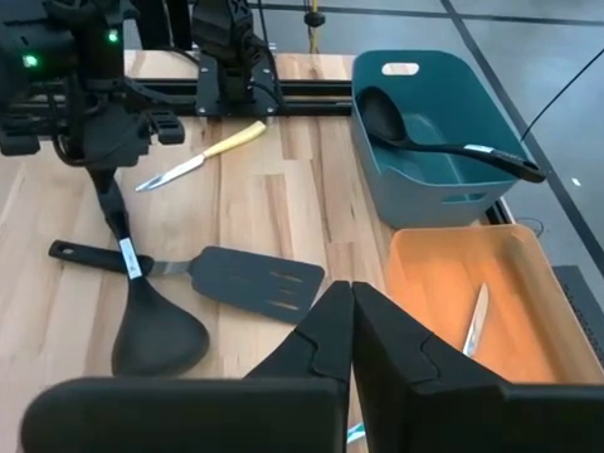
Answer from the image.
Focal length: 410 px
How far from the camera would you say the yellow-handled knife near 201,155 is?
61.2cm
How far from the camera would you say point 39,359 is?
43.3cm
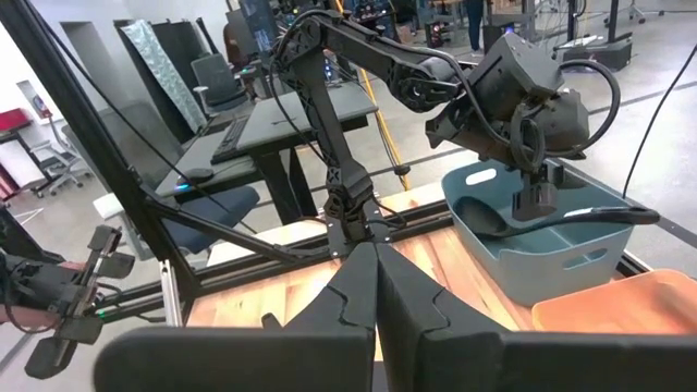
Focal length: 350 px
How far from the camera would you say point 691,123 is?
235.9cm
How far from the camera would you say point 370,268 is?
8.5cm
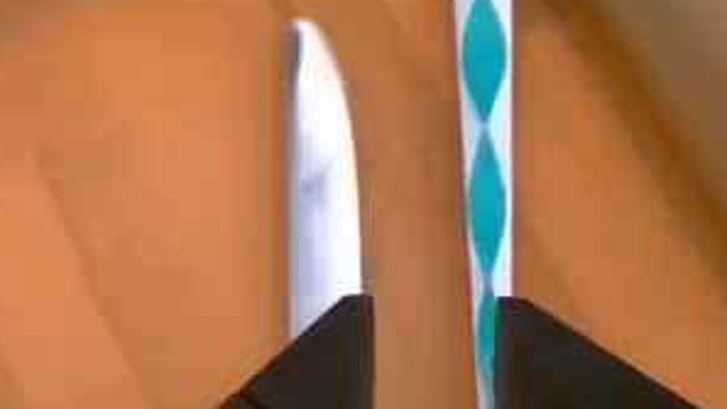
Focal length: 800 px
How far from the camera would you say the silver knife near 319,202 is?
17.3cm
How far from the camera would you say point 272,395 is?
7.3cm
